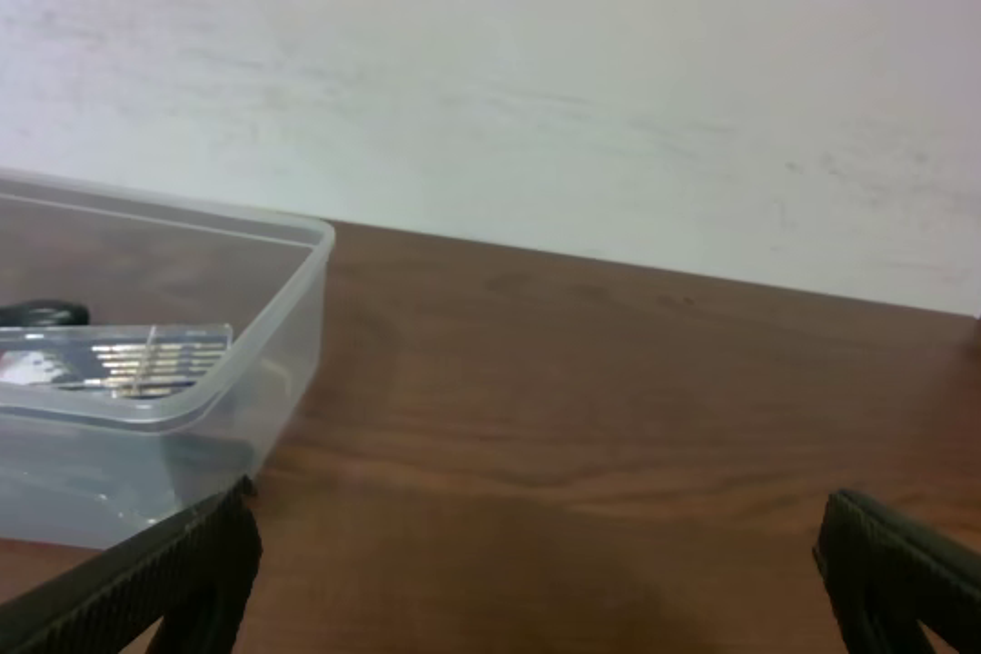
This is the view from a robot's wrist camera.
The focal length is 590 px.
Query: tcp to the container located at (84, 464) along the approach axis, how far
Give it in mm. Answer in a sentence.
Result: For the fingertips to be even with the container located at (84, 464), the arm must advance 108 mm.
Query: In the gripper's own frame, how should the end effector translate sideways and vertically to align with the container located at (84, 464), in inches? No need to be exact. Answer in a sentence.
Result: The sideways and vertical offset from the gripper's axis to the container located at (84, 464) is 7 in left and 3 in down.
